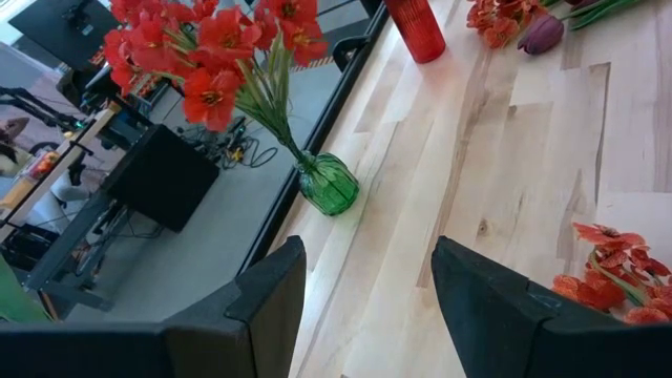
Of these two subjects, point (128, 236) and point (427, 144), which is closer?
point (427, 144)

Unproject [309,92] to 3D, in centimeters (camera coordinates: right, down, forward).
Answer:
(-23.5, -78.3, 268.2)

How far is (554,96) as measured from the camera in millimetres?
351

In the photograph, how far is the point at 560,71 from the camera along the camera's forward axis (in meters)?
0.363

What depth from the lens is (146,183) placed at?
2368 millimetres

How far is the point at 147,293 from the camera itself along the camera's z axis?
7.643ft

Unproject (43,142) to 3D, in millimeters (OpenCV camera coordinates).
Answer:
(-2277, -385, 2592)

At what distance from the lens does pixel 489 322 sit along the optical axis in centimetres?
7.2

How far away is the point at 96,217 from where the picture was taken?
250.9cm

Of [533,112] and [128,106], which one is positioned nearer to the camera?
[533,112]

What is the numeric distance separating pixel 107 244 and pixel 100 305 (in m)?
0.474

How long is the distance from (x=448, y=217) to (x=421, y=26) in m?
0.290

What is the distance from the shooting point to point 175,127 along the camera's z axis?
3668 millimetres

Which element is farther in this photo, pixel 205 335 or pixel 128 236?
pixel 128 236

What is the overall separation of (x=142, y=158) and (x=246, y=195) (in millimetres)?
773

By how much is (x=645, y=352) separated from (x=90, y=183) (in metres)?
3.523

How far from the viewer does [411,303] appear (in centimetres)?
31.3

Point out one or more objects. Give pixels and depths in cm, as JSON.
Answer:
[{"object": "red vase", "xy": [417, 26], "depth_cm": 47.4}, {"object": "green vase", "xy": [328, 183], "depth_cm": 41.1}]
